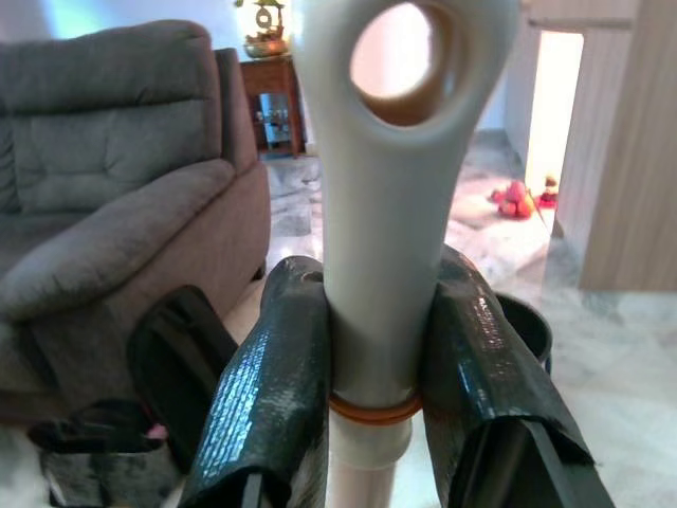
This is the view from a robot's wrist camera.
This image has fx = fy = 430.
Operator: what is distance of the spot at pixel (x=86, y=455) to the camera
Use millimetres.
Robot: 842
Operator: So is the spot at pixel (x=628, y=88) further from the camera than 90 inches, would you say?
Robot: No
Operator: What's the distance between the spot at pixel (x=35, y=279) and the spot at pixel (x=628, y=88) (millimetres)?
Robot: 1418
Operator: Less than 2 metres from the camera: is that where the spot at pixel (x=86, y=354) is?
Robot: Yes
